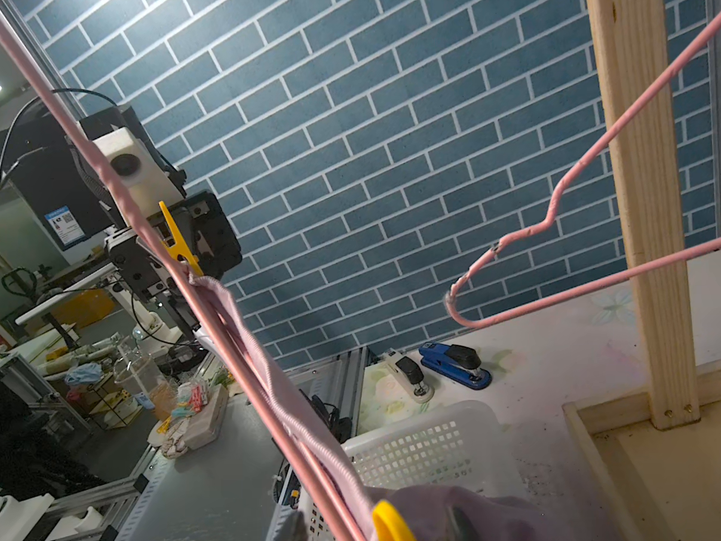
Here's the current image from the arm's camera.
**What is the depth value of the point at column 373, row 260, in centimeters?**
83.0 cm.

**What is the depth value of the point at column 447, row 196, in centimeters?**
76.3 cm.

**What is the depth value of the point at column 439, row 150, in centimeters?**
73.1 cm.

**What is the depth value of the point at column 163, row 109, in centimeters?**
74.0 cm.

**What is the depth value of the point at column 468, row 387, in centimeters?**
67.7 cm.

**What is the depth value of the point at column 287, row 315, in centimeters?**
90.4 cm.

